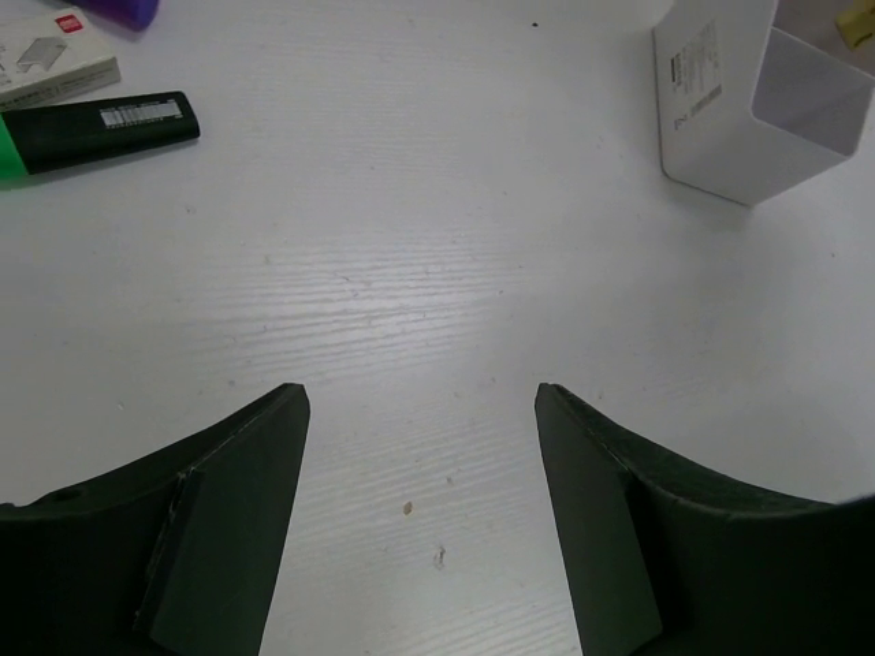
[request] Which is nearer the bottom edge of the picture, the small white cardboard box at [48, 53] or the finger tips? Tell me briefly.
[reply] The finger tips are closer to the bottom edge than the small white cardboard box at [48, 53].
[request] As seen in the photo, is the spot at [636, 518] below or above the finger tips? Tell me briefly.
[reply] In the photo, the spot at [636, 518] is below the finger tips.
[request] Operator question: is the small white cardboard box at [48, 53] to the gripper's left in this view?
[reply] yes
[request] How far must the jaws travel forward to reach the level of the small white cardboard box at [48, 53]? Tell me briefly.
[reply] Approximately 0.158 m.
